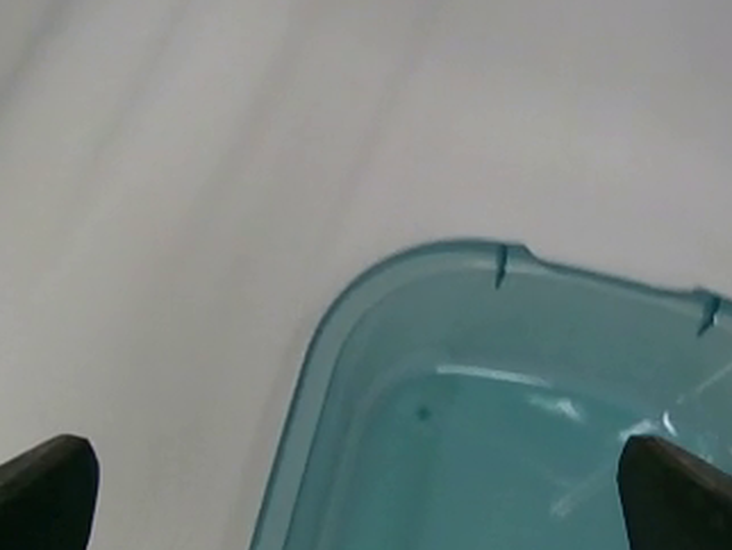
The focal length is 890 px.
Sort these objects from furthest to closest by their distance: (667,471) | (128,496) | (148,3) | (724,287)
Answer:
(148,3) → (724,287) → (128,496) → (667,471)

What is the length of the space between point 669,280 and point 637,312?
103 millimetres

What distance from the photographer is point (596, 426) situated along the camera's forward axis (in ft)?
1.515

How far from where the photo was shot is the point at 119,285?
47.6 cm

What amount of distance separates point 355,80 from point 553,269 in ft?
0.642

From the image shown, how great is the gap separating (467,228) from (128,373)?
201 mm

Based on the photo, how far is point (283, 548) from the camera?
1.158ft

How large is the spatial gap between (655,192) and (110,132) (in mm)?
317

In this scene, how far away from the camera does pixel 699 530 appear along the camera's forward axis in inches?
4.49

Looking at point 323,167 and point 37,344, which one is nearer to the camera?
point 37,344

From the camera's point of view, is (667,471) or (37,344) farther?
(37,344)

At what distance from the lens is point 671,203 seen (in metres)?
0.523

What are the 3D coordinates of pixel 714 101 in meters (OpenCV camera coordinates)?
(0.216, -0.107, 0.553)

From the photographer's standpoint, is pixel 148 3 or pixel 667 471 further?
pixel 148 3

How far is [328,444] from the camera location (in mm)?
387

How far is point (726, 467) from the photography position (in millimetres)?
449

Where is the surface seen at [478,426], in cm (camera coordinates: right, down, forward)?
(5.9, 7.9, 45.8)

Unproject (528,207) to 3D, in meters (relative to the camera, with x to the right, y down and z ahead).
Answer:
(0.093, -0.038, 0.514)

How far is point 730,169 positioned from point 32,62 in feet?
1.367

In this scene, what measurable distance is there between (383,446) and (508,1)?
29.6 cm

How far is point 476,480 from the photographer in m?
0.447

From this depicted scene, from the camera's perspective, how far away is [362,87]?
53.7cm

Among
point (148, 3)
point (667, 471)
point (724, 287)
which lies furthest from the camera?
point (148, 3)
